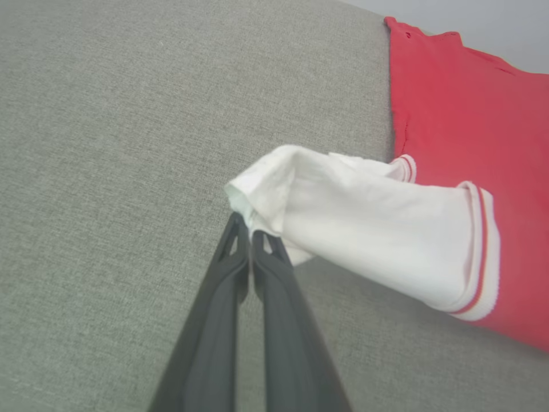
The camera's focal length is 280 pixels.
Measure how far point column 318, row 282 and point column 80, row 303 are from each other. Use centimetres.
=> ~12.9 centimeters
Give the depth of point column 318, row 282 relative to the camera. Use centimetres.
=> ~16.6 centimeters
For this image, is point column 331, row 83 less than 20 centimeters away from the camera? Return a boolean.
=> False
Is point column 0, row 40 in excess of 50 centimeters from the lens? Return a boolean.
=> False
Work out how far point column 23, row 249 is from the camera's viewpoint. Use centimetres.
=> ~14.5 centimeters
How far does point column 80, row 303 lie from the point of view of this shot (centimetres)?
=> ~14.1 centimeters
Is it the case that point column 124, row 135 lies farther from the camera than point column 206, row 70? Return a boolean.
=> False
